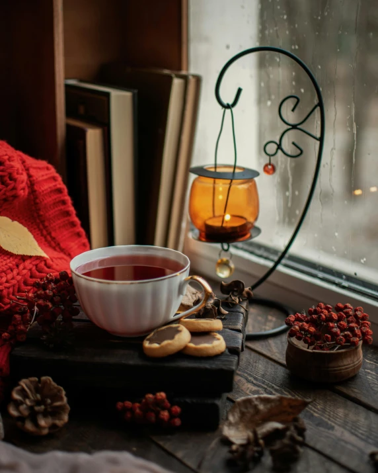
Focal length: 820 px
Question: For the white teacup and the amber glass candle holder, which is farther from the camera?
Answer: The amber glass candle holder.

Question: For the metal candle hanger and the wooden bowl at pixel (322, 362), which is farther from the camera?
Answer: The metal candle hanger.

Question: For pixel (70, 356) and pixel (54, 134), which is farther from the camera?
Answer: Pixel (54, 134).

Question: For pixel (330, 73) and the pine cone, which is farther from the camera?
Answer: Pixel (330, 73).

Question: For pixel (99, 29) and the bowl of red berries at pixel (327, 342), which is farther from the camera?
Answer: Pixel (99, 29).

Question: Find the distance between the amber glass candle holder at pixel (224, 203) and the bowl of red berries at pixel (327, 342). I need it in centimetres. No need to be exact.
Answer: Around 18 centimetres.

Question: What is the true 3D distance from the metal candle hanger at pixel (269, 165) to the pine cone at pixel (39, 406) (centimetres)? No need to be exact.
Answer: Roughly 35 centimetres.

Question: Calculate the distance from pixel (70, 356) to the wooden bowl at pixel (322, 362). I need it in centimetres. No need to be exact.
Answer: Estimated: 23 centimetres.

